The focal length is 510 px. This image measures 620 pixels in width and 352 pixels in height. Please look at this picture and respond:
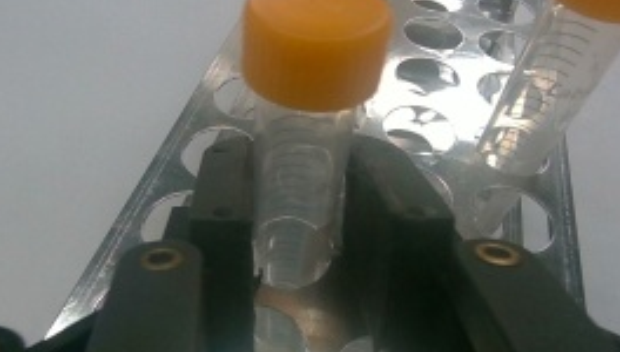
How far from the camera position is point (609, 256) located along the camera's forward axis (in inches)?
8.27

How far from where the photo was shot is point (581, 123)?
26.2cm

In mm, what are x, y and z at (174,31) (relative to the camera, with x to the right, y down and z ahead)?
(-77, -82, 285)

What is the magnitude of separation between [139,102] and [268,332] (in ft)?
0.607

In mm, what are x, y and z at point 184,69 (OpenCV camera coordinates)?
(-66, -56, 264)

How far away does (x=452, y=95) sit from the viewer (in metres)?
0.148

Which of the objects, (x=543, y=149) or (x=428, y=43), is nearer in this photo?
(x=543, y=149)

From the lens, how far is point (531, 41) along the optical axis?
10.9cm

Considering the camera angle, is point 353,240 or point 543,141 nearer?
point 353,240

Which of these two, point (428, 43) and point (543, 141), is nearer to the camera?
point (543, 141)

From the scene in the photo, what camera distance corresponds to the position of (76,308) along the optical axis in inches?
3.34

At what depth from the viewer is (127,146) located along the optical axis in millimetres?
225

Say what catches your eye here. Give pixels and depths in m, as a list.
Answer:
- metal rack [421,34]: 0.168 m

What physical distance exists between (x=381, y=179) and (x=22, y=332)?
0.478ft

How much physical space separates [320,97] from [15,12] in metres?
0.296

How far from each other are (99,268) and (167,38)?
8.52 inches

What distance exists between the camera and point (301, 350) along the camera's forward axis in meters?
0.087

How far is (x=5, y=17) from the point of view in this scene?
282mm
